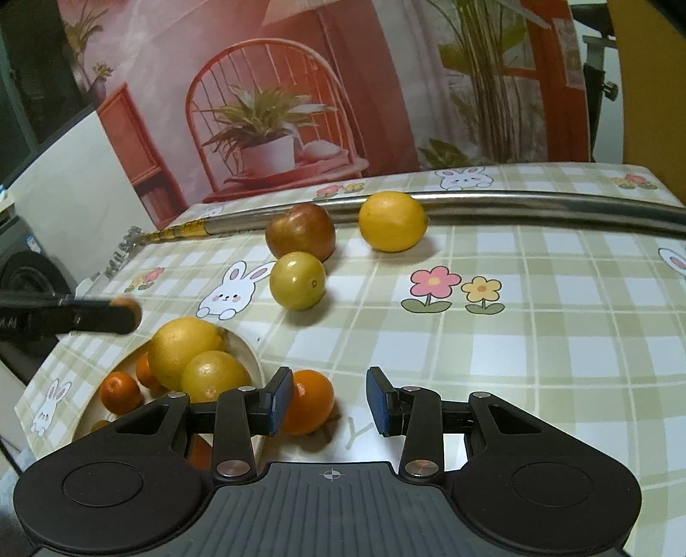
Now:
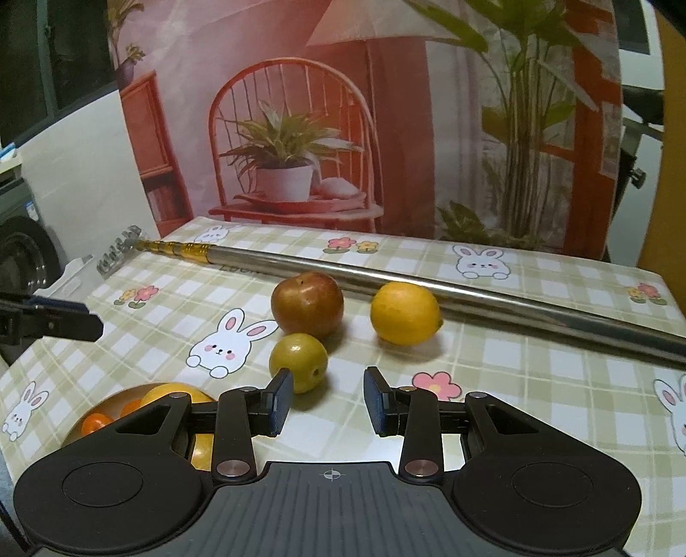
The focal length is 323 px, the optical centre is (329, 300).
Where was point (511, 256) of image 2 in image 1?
[492, 169]
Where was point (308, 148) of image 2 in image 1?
[284, 118]
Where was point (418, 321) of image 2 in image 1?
[406, 223]
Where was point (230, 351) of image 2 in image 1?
[235, 296]
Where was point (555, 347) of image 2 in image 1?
[548, 230]
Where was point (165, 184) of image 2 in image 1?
[157, 185]
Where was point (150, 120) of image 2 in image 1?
[130, 129]
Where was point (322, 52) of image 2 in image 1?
[278, 28]
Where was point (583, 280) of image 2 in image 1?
[568, 177]
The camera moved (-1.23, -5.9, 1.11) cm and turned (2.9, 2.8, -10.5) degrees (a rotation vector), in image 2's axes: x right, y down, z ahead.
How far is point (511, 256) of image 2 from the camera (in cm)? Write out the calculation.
Match in image 1: (492, 169)
Lens distortion: too large to triangulate
Estimated depth ~ 38.3 cm
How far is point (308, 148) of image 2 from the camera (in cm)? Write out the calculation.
Match in image 1: (284, 118)
Lens distortion: too large to triangulate
Estimated depth ~ 62.4 cm
